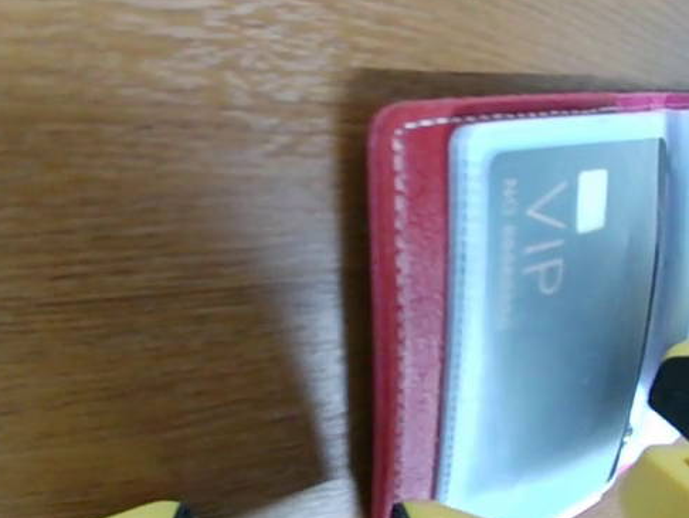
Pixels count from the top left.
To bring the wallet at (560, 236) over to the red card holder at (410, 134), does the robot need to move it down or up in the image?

up

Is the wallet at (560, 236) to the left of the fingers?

no

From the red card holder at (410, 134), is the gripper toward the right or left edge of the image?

left

